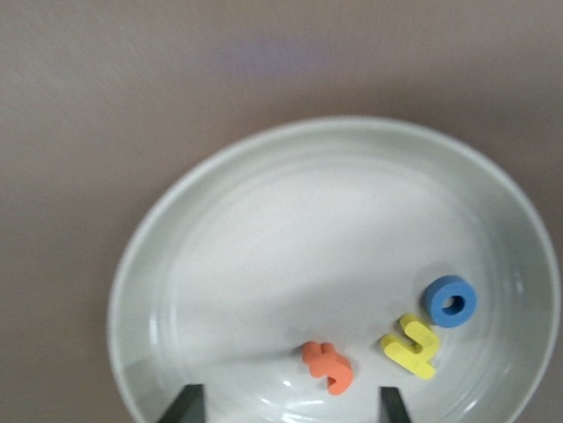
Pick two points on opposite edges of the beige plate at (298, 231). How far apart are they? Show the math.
True span: about 19.5 cm
Opposite edges: (122, 399), (541, 222)
Span in the image = sqrt((541 - 122)^2 + (399 - 222)^2) = 455 px
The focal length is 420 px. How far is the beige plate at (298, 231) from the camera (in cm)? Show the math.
Distance = focal length * true span / span in the image = 420 * 19.5 / 455 = 18.0 cm
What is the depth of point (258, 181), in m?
0.175
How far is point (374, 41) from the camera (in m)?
0.167
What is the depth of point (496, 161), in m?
0.189
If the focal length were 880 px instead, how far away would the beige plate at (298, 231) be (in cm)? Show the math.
Distance = focal length * true span / span in the image = 880 * 19.5 / 455 = 37.7 cm
